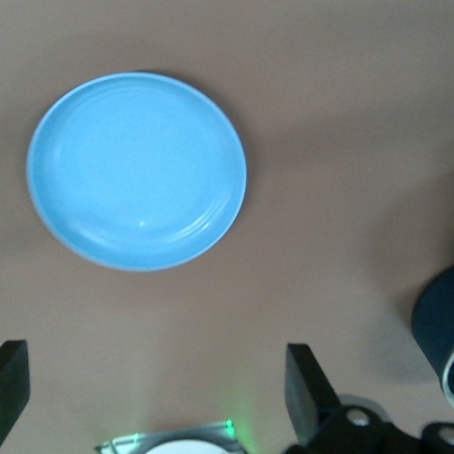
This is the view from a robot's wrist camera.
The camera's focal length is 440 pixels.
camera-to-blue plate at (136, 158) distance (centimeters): 41.1
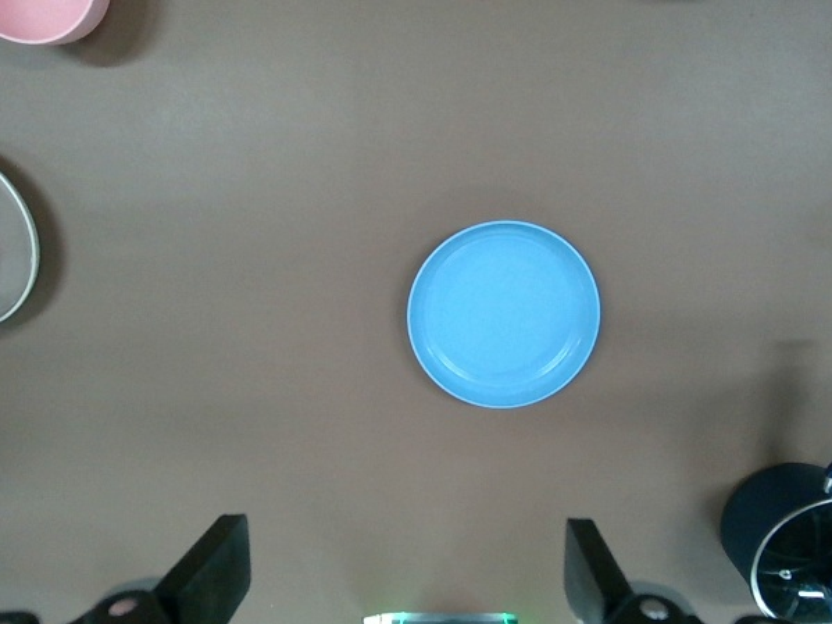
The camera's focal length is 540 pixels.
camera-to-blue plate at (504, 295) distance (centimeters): 57.0
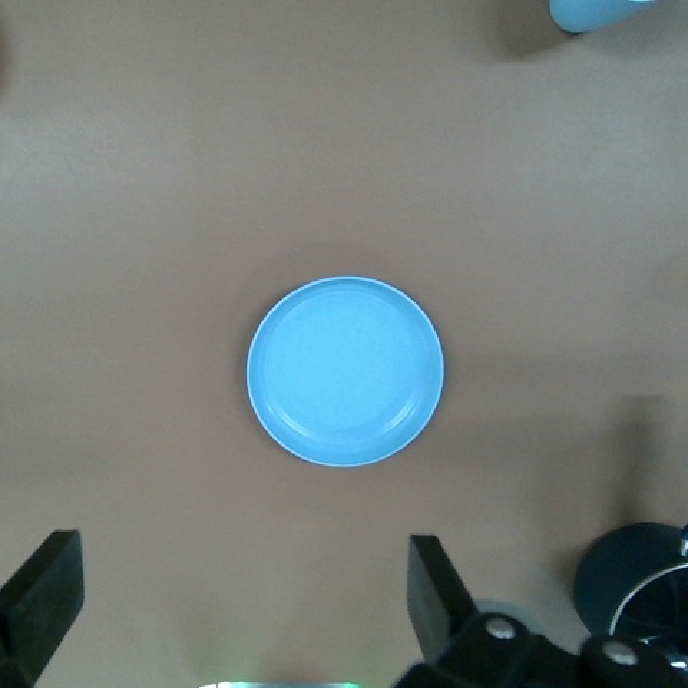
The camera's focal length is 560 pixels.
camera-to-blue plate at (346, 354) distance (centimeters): 57.7
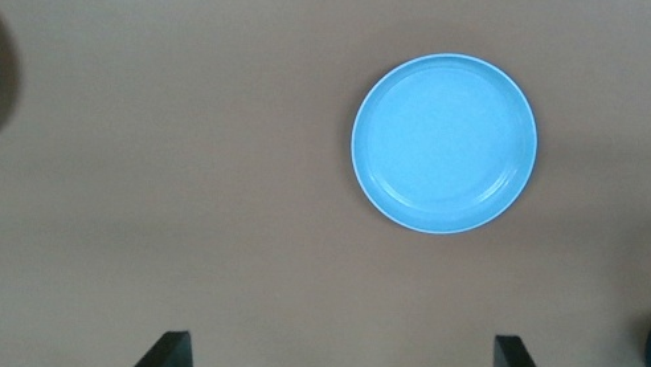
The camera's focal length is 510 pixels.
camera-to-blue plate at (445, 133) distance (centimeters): 56.7
